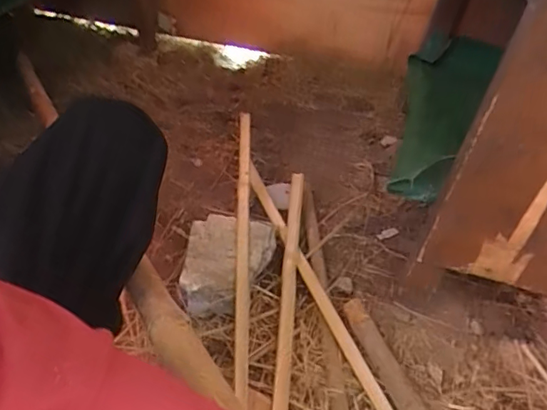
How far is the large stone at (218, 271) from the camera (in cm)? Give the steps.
Endpoints: (221, 214), (221, 314)
Actual size: about 18.6 cm
Size in pixels = 314 - 214 = 100 px
Focal length: about 500 px
Depth = focal length * actual size / size in pixels = 500 * 18.6 / 100 = 93.0 cm
